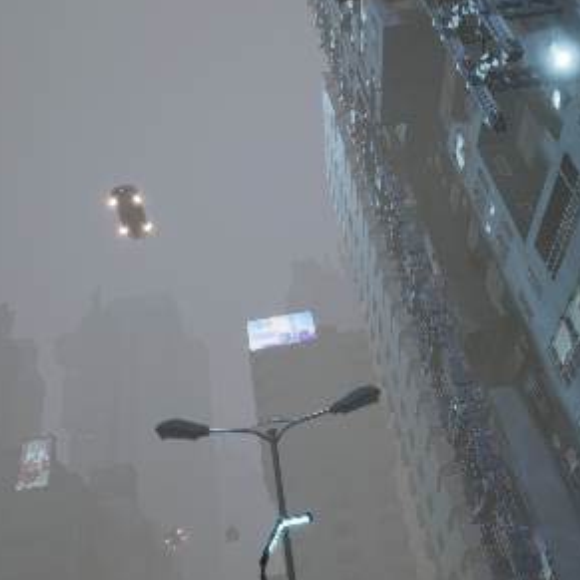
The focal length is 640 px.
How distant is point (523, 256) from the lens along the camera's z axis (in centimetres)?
2552

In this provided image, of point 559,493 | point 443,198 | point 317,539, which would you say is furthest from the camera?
point 317,539

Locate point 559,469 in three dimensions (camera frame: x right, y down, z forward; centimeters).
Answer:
(1090, 716, 2562)

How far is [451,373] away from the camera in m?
29.1

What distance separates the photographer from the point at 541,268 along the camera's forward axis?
2400cm

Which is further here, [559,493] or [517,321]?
[517,321]

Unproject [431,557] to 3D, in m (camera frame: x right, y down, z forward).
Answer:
(13.06, 24.12, 58.49)

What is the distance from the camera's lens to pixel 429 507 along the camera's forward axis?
55.5 meters

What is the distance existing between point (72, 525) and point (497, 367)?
64.1 m

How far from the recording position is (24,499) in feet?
265

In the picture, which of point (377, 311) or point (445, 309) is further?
point (377, 311)

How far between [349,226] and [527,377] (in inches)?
1948

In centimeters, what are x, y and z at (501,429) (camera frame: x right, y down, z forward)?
(915, 592, 2733)

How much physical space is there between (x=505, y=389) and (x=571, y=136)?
1227 cm

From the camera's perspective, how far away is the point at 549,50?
2063cm

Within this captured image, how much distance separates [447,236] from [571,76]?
14.6 metres

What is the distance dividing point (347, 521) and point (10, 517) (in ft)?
133

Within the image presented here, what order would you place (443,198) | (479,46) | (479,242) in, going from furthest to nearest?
(443,198) → (479,242) → (479,46)

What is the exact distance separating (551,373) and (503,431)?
12.4 feet

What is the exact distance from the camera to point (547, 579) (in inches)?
979

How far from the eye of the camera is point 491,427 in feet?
94.6

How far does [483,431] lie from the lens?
2742cm

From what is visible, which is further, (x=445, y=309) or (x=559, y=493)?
(x=445, y=309)
